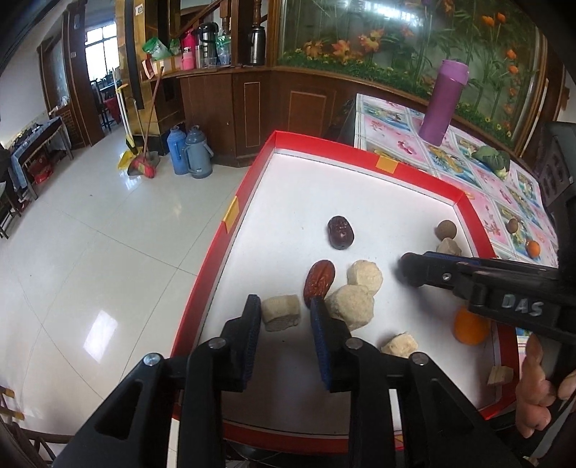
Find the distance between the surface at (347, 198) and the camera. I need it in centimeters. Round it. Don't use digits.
twenty-one centimetres

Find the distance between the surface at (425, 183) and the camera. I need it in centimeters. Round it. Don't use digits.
twenty-three centimetres

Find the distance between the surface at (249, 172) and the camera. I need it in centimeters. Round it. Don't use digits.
seventeen centimetres

